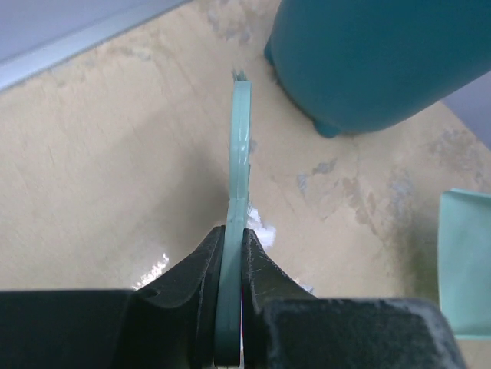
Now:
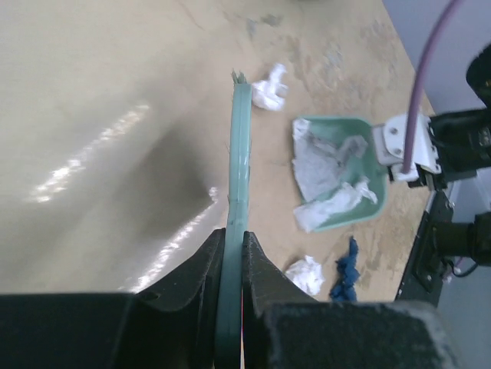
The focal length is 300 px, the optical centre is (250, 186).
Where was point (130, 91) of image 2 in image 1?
hidden
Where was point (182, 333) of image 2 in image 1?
on the gripper
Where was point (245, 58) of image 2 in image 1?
[298, 217]
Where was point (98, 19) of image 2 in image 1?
[146, 221]
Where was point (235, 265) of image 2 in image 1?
moved
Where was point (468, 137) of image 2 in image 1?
out of view
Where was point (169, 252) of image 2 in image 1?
out of view
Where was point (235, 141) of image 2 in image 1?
moved
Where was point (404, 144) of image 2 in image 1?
out of view
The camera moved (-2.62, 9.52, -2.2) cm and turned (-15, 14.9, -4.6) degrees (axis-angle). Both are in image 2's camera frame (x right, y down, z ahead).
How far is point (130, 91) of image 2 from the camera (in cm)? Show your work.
In image 1: hidden, so can't triangulate
Depth by eye: about 25.8 cm
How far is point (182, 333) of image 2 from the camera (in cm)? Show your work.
In image 1: it moves with the camera, so can't triangulate
Depth by eye: about 5.3 cm
